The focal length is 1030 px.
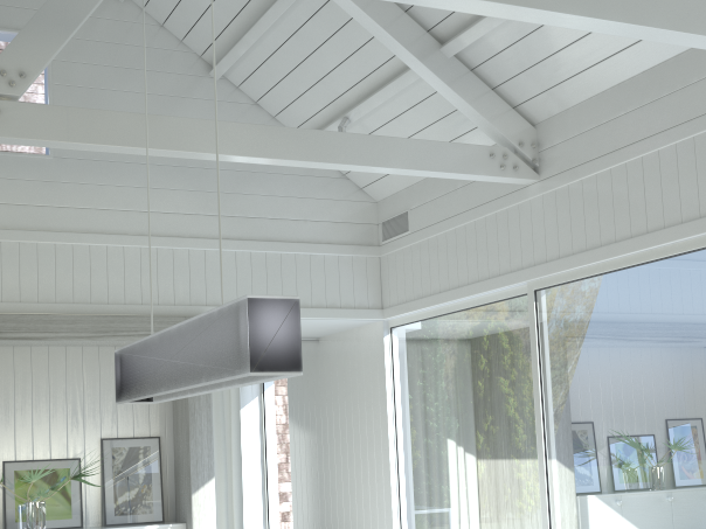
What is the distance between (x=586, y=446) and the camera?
6.68m

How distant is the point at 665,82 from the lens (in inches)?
244

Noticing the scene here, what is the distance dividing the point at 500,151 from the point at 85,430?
389 cm

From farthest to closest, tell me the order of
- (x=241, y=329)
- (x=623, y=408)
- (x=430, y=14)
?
(x=430, y=14) > (x=623, y=408) > (x=241, y=329)

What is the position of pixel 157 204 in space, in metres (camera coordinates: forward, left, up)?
(8.33, 1.59, 0.48)

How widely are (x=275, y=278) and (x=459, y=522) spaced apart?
2.52 metres

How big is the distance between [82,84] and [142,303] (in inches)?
71.0

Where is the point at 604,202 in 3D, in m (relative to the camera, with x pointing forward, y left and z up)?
(6.60, -1.57, 0.38)

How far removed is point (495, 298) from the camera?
7702 millimetres

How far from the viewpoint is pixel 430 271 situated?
8.41 metres

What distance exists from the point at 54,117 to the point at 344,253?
372cm

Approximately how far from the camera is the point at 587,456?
21.9 ft

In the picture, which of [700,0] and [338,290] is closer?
[700,0]

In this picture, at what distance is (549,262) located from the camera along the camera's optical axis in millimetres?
7046

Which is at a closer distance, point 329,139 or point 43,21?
point 43,21

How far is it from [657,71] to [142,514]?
502 centimetres

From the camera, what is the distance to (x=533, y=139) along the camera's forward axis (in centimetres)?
723

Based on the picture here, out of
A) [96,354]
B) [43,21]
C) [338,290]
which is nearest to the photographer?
[43,21]

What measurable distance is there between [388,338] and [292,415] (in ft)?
7.04

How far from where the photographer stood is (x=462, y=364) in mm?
8081

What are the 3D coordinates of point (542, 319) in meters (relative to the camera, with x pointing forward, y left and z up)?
(7.14, -1.29, -0.38)

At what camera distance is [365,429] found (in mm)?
9317

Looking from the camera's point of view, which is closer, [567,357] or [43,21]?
[43,21]
